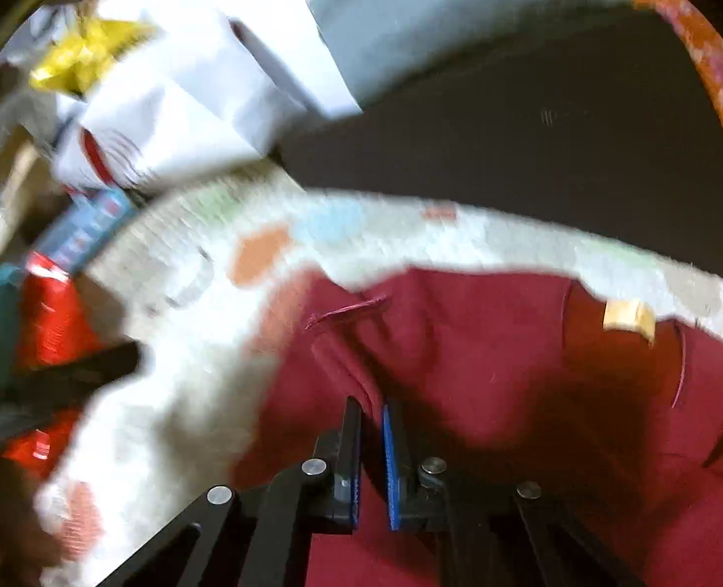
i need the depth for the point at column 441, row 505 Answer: 5.9 cm.
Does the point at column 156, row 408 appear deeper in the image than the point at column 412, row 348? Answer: Yes.
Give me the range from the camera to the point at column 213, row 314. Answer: 26.8 cm.
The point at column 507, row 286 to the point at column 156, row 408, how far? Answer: 29.5 cm.
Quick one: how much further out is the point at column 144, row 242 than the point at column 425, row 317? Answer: 20.5 cm.
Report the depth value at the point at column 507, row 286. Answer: 18.9 cm.
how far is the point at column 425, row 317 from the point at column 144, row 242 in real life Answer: 44.1 cm.
